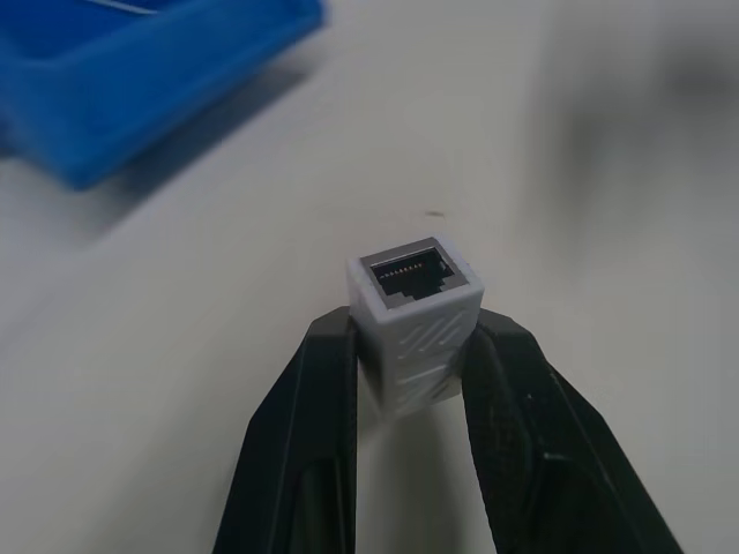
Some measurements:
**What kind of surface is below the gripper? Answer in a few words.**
A plain, pale flat surface

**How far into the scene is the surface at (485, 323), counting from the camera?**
8.5 centimeters.

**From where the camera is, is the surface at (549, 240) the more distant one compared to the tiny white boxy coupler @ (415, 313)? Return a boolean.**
True

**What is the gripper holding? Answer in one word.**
Coupler

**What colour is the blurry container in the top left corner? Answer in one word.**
Blue

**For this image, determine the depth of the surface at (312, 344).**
7.9 centimeters.

